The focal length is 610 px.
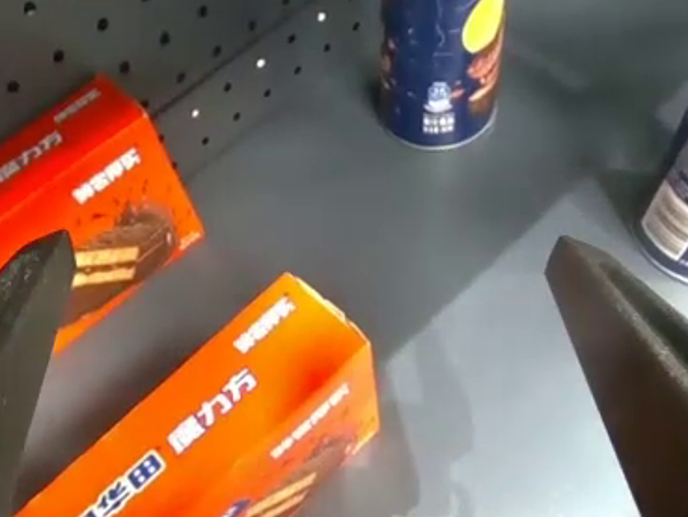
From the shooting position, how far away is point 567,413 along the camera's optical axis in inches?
11.05

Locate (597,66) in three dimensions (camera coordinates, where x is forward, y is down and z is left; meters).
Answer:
(0.390, -0.114, -0.149)

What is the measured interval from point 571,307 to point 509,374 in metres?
0.178

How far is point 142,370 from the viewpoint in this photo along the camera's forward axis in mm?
295

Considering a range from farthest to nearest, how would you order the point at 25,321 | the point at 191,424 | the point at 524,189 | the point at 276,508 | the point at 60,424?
the point at 524,189 → the point at 60,424 → the point at 276,508 → the point at 191,424 → the point at 25,321

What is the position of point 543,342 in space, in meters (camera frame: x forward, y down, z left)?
(0.298, 0.040, -0.092)

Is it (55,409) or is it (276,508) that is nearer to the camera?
(276,508)

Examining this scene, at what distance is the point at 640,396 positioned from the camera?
0.099 metres

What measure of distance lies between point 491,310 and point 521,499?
88 millimetres

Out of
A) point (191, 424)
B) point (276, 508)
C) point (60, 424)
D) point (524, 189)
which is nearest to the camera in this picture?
point (191, 424)

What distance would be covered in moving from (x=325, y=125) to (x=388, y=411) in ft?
0.580

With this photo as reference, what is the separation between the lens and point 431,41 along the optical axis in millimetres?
290

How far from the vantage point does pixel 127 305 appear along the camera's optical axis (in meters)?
0.314

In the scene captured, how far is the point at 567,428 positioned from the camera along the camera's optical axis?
0.910 ft

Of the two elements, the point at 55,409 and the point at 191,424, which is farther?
the point at 55,409

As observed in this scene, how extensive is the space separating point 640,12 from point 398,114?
7.41 inches

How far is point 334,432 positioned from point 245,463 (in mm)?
52

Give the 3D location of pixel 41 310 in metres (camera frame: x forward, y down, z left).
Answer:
(0.100, 0.009, 0.053)

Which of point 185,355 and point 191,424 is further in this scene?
point 185,355

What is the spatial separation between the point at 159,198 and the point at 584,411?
21.8cm

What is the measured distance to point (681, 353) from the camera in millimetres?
97

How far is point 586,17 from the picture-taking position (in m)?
0.414

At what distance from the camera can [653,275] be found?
0.315 m
